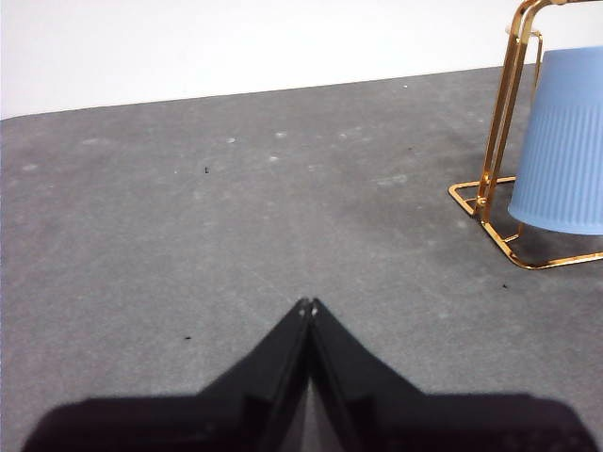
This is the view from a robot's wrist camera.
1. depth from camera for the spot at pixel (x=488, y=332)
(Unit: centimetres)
26.8 centimetres
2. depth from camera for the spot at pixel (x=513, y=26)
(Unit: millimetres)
289 millimetres
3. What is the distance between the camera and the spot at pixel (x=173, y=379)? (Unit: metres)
0.251 metres
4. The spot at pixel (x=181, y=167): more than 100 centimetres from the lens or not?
nope
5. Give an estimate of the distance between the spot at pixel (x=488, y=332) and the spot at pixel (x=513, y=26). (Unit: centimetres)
20.4 centimetres
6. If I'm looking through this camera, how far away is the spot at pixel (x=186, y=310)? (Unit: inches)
11.7 inches
